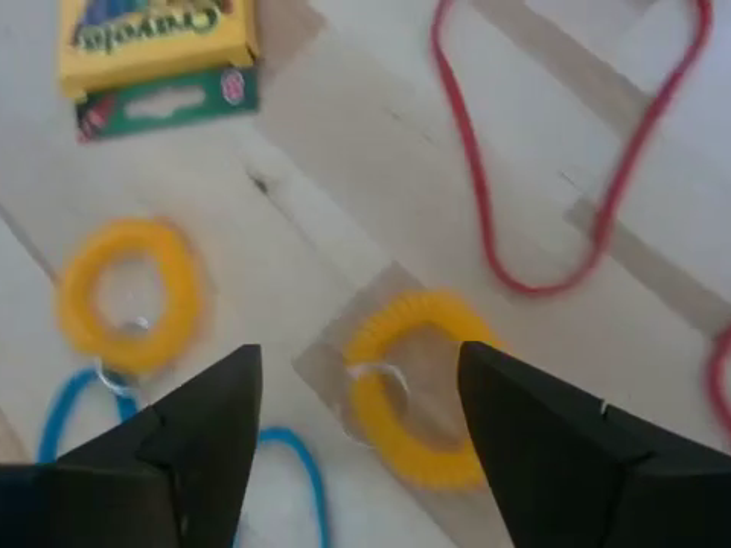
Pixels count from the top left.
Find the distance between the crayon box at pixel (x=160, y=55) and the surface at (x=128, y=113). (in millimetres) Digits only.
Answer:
25
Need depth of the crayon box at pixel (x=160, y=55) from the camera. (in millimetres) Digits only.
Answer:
161
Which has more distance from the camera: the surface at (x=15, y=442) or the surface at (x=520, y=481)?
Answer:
surface at (x=15, y=442)
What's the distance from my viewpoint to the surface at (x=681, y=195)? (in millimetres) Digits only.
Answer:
149
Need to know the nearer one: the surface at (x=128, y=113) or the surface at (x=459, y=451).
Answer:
surface at (x=459, y=451)
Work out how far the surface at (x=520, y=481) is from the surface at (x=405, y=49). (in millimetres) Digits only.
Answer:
136
